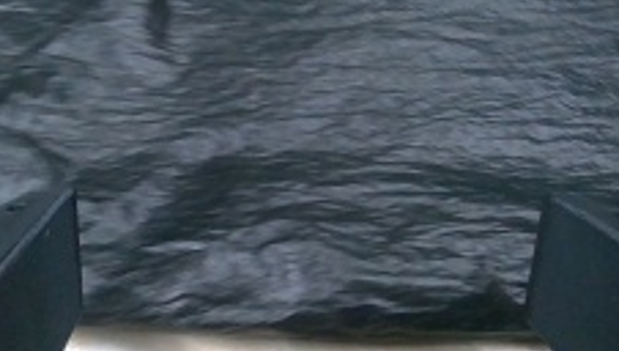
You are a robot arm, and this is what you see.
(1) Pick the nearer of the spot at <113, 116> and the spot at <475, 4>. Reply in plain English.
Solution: The spot at <113, 116>, I think.
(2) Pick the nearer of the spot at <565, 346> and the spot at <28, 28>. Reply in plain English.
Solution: The spot at <565, 346>, I think.
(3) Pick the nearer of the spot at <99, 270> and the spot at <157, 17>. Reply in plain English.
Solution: The spot at <99, 270>, I think.
